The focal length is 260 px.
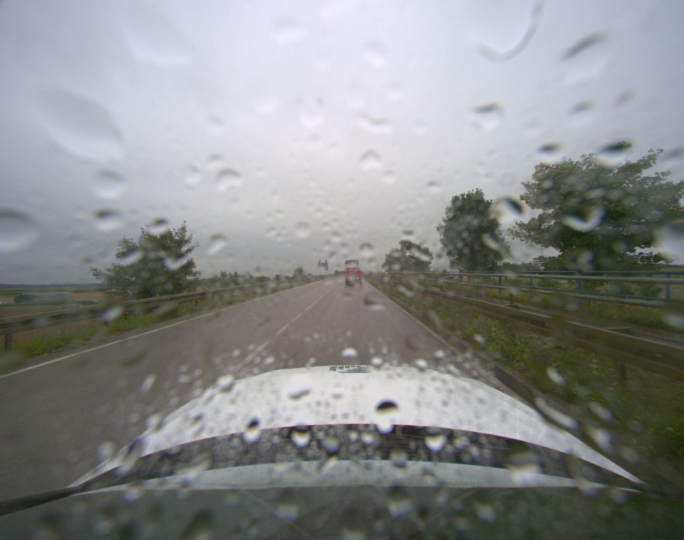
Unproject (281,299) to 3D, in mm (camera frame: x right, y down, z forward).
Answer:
(-3543, 1676, 13925)

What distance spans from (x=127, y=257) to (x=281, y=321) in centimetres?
1168

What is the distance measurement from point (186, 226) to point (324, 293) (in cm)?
984

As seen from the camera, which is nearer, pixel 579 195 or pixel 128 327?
pixel 128 327

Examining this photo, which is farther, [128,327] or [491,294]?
[491,294]

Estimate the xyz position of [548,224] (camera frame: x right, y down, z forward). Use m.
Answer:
(8.57, -1.84, 10.88)

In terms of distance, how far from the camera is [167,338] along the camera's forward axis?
6.05 meters

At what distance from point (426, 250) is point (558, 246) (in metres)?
26.9

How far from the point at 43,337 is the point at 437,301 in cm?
1065

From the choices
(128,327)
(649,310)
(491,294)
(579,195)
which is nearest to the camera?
(649,310)

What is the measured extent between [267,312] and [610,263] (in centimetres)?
1230

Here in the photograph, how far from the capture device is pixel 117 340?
231 inches

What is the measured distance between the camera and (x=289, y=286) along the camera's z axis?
25.1 metres

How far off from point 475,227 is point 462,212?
7.02 ft

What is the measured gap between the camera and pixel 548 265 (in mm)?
10340

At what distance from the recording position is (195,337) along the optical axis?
19.3 feet

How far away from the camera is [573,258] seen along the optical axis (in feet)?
32.7

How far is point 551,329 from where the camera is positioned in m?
3.57

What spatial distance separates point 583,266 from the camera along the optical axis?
964 cm

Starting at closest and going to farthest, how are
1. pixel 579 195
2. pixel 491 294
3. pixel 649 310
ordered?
pixel 649 310 → pixel 579 195 → pixel 491 294

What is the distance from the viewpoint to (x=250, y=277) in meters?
22.8

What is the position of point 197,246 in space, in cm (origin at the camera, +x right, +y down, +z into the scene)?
(-953, -140, 1633)

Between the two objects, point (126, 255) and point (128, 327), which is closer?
point (128, 327)
